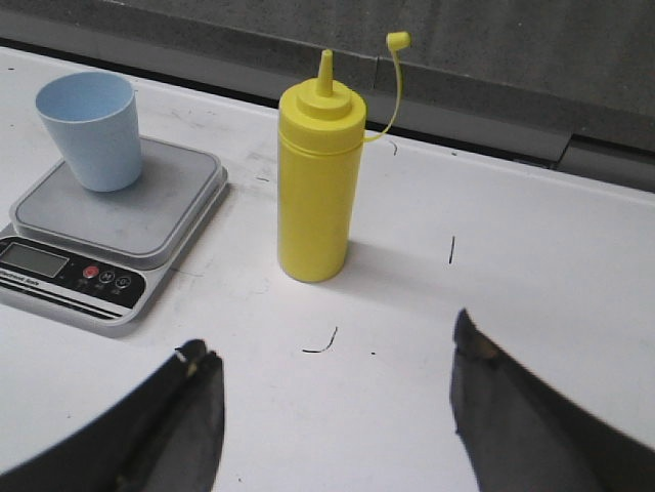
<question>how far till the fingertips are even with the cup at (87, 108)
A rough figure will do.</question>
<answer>around 354 mm</answer>
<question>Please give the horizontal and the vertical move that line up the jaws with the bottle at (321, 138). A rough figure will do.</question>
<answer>left: 6 mm / up: 13 mm</answer>
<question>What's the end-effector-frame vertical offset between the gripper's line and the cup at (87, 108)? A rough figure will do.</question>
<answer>up: 18 mm</answer>
